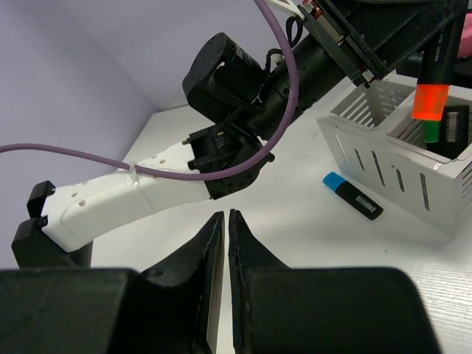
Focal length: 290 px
### The green-capped marker at pixel column 435, row 133, left or right of the fingertips, and how much, in millimeters? Reply in plain English.
It's 227 mm right.

### How far ahead, along the approach direction, is the green-capped marker at pixel column 435, row 133 from the gripper fingers, in millimeters? Reply in plain English.
It's 164 mm.

